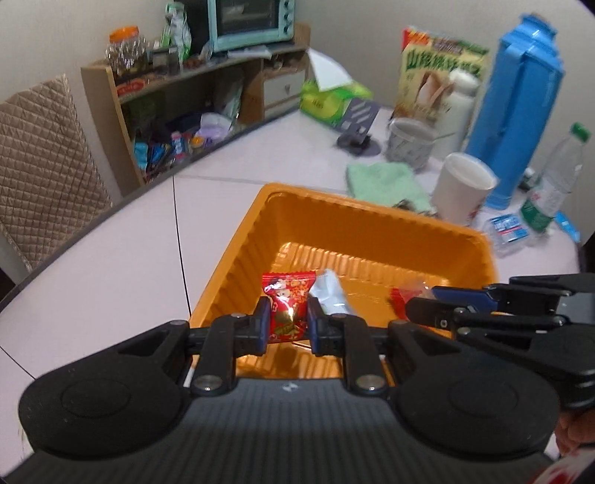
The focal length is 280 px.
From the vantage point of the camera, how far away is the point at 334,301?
0.842 feet

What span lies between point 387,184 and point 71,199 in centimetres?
96.8

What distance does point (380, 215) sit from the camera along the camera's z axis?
0.946 feet

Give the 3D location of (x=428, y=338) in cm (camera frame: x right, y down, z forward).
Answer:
(4.6, 3.4, 7.8)

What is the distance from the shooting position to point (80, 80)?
71.2 cm

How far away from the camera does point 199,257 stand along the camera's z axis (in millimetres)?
325

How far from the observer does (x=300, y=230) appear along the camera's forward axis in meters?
0.327

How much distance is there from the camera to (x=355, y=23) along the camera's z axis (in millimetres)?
877

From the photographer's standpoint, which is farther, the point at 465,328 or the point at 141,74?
the point at 141,74

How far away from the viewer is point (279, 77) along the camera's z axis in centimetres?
105.6

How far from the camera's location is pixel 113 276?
0.975 ft

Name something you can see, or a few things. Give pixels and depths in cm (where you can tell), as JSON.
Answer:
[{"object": "red candy packet", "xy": [286, 301], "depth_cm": 15.2}, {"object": "orange plastic tray", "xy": [238, 238], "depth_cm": 25.7}, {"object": "water bottle", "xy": [558, 178]}, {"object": "silver packet", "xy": [329, 292], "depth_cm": 26.2}]

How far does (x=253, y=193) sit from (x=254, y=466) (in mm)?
387

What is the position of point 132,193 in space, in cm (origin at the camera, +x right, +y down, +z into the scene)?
(-26.0, -6.9, 40.4)

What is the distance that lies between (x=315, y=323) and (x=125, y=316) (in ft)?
0.840

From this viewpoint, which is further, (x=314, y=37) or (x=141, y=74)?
(x=314, y=37)

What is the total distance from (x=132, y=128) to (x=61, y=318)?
97.4cm

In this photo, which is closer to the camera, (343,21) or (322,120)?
(322,120)
